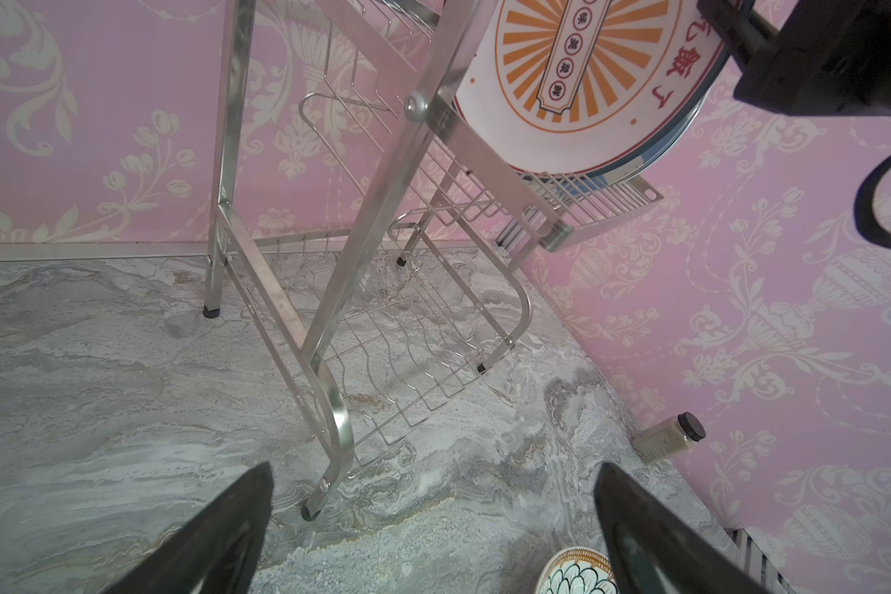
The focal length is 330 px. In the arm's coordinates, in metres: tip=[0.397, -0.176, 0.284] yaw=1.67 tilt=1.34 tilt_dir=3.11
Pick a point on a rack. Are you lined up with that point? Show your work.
Rack: at (389, 339)
Where the gripper would land, going straight down: below the picture
Error right in the picture ≈ 0.079 m
Error up in the picture ≈ 0.284 m
Picture right, in the arm's axes = (cos(yaw), sin(yaw)) = (cos(1.67), sin(1.67)) = (-0.099, 0.995)
Picture up, in the arm's axes = (-sin(yaw), cos(yaw)) = (-0.995, -0.099)
Move = error right × picture right + error up × picture up = 0.079 × (-0.099, 0.995) + 0.284 × (-0.995, -0.099) = (-0.290, 0.050) m
New position = tip + move = (0.397, -0.176) + (-0.290, 0.050) = (0.107, -0.126) m
Distance to move = √((-0.290)² + 0.050²) = 0.294 m
Lined up (within 0.02 m)? 0.294 ≥ 0.02, so no
